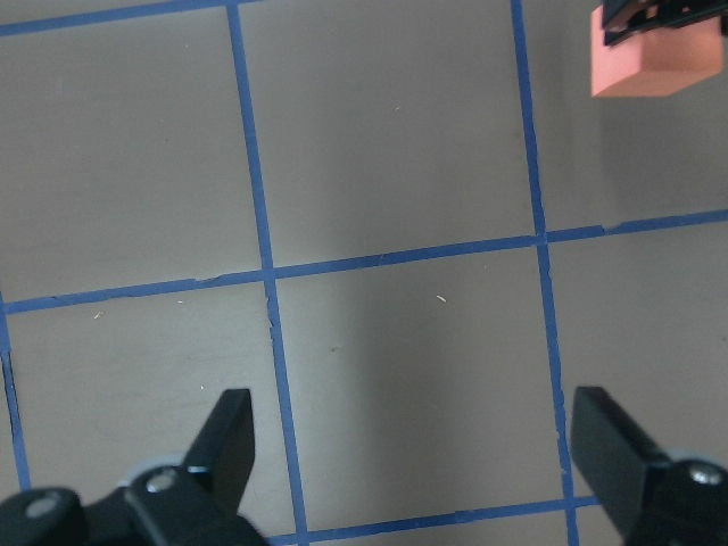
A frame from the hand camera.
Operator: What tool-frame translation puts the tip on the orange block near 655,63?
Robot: 0.151 m to the right, 0.127 m up, 0.188 m forward.
